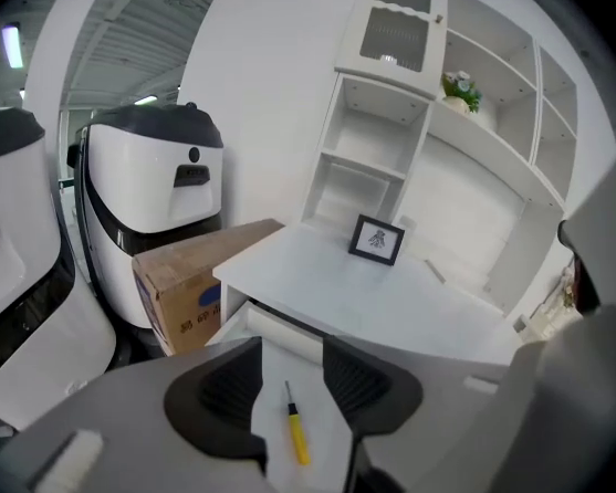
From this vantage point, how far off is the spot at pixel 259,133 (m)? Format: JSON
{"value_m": 0.736}
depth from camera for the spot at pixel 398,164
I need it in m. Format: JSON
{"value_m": 0.532}
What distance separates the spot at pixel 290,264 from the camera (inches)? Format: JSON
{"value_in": 12.9}
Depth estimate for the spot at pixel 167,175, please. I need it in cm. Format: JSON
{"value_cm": 39.5}
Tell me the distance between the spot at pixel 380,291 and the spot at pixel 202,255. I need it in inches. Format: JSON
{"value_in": 17.3}
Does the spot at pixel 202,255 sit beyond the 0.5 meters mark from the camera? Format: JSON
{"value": false}
